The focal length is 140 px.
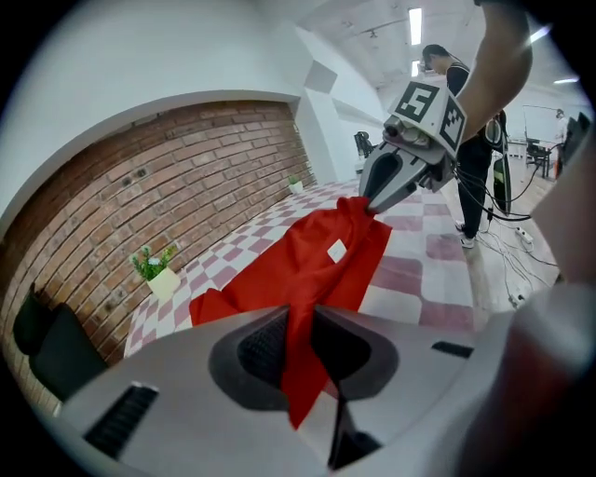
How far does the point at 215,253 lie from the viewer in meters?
0.508

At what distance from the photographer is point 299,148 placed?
100.0cm

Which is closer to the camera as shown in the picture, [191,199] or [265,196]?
[191,199]

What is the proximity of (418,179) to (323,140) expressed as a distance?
3.353 ft

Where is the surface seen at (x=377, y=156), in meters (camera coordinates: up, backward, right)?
(0.127, -0.182, 0.120)

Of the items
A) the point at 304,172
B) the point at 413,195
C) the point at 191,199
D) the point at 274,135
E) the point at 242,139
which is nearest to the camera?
the point at 413,195

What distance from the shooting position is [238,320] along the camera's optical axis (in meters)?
0.078

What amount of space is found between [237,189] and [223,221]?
0.183m

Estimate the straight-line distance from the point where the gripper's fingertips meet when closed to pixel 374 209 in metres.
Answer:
0.151

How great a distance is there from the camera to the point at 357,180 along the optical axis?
27.32 inches

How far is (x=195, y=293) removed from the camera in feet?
1.031

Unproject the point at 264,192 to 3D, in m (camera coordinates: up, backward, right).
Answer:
(0.278, -0.814, -0.210)

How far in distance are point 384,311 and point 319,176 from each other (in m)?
1.166

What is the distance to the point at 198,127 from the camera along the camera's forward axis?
49.0 centimetres

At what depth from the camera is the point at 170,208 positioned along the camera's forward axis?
467mm

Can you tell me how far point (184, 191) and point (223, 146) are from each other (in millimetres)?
309

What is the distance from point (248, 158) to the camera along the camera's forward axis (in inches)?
28.06

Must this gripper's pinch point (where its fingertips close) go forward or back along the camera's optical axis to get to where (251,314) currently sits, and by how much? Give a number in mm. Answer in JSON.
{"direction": "back", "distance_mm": 20}

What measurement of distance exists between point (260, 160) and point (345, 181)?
0.521 m

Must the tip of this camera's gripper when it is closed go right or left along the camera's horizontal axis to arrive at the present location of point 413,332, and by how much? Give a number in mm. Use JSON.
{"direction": "right", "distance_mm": 48}

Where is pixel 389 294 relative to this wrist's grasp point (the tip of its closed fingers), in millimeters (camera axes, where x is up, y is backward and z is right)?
(-18, -41, 105)

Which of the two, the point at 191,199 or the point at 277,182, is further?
the point at 277,182

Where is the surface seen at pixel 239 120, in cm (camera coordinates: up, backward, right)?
(68.2, -63.7, -34.6)

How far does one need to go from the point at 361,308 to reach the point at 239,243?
1.518 ft

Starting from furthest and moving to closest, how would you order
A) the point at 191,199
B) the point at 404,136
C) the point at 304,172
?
the point at 304,172, the point at 191,199, the point at 404,136

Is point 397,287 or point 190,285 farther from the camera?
point 190,285

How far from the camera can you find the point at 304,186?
1.062m
